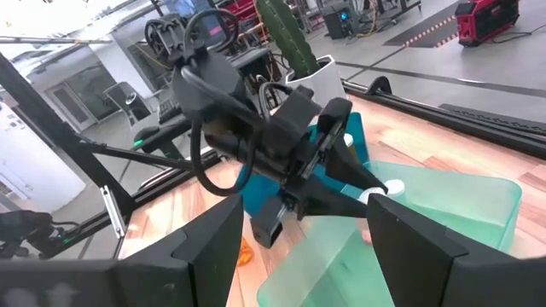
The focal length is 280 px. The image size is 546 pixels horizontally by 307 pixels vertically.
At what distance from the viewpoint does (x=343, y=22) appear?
4.330 m

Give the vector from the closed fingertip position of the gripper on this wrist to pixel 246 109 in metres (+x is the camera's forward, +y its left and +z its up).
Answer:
(0.148, 0.038, 0.061)

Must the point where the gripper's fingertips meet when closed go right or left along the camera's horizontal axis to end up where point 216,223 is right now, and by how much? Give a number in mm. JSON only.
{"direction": "left", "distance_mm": 28}

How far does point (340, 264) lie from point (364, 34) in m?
4.624

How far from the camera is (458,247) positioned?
62 mm

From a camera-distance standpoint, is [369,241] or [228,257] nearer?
[228,257]

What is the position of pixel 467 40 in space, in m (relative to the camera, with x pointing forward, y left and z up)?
(2.525, -1.770, 1.059)

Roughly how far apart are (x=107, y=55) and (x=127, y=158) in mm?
3958

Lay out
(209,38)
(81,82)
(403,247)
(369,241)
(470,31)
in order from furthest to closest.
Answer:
(81,82)
(470,31)
(209,38)
(369,241)
(403,247)

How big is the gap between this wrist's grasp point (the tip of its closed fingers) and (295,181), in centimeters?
16.3

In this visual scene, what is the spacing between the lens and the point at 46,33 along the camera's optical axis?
3466 mm

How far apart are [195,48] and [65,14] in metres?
4.466

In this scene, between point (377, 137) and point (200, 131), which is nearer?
point (200, 131)

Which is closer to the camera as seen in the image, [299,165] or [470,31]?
[299,165]

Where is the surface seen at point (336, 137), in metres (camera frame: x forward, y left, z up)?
(0.301, -0.065, 0.019)

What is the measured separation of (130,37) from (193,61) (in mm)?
4490

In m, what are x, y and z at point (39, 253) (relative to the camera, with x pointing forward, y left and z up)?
(0.773, 0.671, -0.279)

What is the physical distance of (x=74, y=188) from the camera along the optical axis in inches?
140.14

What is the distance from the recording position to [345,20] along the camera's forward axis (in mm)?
4274

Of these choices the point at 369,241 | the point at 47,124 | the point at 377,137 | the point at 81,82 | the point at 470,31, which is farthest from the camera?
the point at 81,82

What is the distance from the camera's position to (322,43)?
4.972 meters

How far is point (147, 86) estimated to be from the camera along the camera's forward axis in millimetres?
4189

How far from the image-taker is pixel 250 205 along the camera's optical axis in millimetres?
494

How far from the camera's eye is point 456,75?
2.275 m

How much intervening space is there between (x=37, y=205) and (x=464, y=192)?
4414mm

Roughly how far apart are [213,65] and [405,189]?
0.990 ft

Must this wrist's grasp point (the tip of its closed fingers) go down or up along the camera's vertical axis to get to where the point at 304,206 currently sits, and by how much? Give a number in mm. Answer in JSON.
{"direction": "down", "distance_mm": 33}
